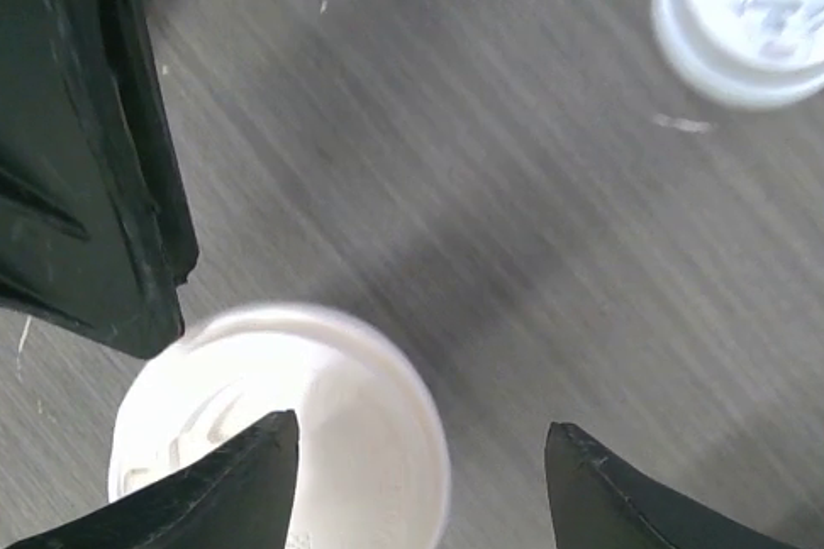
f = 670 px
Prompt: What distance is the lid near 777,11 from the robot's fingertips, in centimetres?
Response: 23.6 centimeters

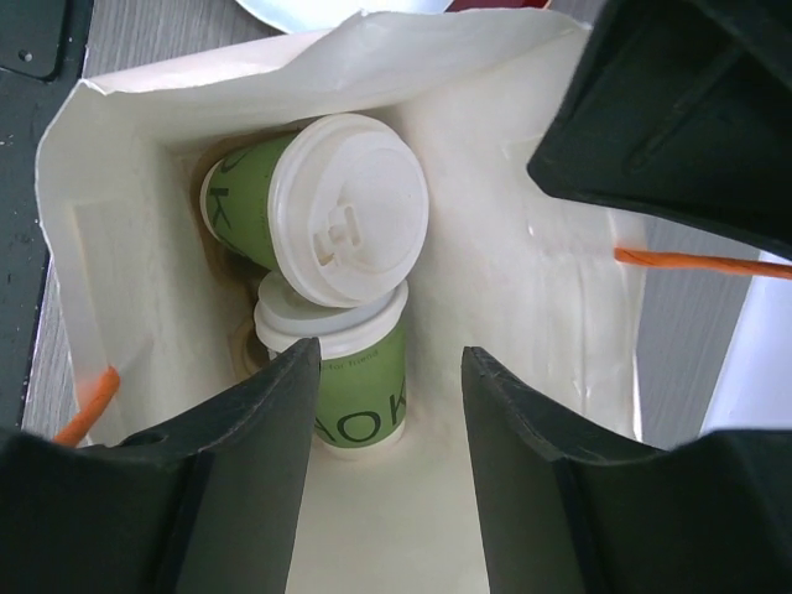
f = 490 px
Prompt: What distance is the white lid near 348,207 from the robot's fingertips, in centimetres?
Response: 8.7 centimeters

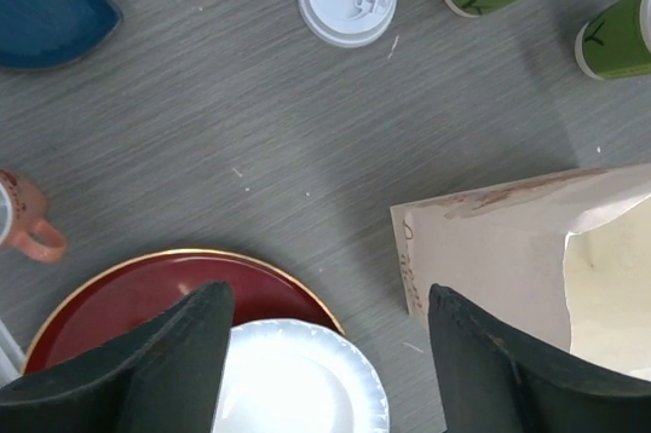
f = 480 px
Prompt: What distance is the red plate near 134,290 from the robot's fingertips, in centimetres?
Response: 32.7 centimeters

